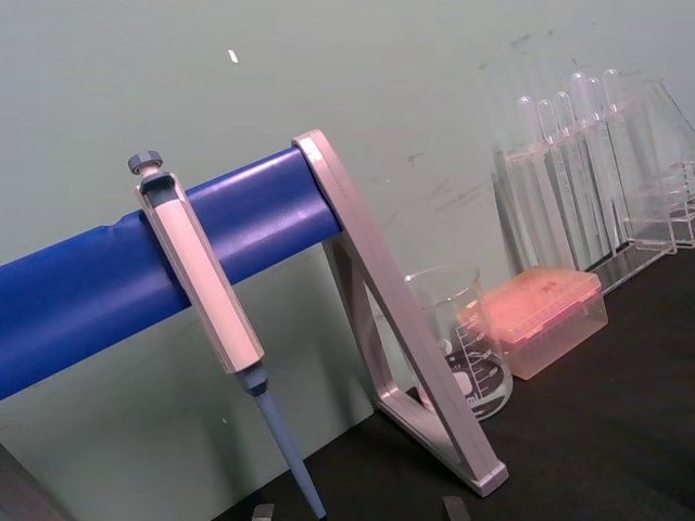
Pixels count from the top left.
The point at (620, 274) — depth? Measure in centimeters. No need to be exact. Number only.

58

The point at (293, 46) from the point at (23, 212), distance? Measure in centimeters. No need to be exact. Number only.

30

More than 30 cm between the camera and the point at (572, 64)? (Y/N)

Y

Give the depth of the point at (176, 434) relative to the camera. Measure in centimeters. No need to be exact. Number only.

43

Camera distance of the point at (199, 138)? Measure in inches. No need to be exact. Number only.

17

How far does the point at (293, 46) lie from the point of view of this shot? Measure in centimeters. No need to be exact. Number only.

45

